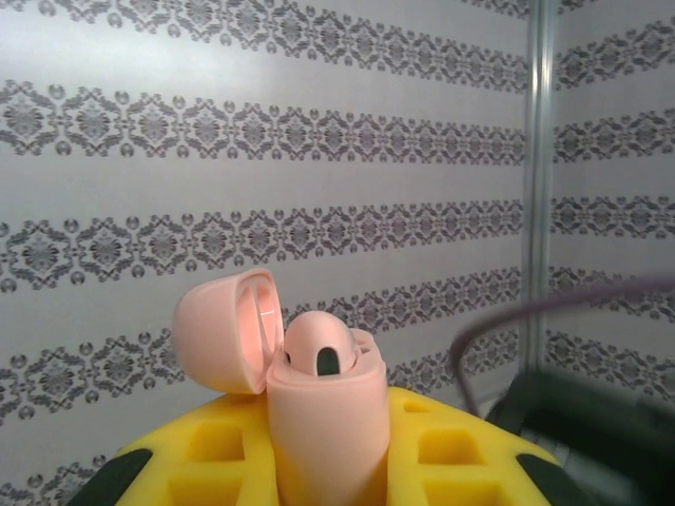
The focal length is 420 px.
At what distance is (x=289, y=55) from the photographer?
0.543 m

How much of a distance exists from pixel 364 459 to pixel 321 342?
1.8 cm

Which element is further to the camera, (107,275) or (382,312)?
(382,312)

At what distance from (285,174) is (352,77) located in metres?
0.180

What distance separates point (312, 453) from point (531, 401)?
12.2cm

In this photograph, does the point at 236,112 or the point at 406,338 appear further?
the point at 406,338

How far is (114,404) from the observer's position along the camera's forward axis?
47.0 centimetres

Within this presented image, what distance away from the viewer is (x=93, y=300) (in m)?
0.450

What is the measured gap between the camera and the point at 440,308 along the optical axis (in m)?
0.736

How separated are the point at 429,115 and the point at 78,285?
56.0cm

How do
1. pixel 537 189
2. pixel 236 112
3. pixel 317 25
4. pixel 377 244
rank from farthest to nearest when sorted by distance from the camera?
pixel 537 189 > pixel 377 244 > pixel 317 25 > pixel 236 112

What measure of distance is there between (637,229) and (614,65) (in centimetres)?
27.8

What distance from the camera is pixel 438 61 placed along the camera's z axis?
67.9cm

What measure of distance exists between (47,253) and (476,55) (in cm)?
71.5

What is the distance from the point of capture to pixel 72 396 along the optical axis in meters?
0.447

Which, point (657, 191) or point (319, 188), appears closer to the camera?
point (319, 188)

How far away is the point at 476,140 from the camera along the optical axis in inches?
29.22

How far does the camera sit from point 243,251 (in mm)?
535

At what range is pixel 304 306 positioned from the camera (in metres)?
0.591

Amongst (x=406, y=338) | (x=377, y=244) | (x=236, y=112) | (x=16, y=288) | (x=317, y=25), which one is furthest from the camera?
(x=406, y=338)

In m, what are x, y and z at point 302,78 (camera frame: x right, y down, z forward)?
(-0.038, -0.239, 0.556)

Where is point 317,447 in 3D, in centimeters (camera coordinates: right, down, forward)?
(-0.2, 2.8, 6.1)

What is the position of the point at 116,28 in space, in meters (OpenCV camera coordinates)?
(-0.228, -0.243, 0.438)
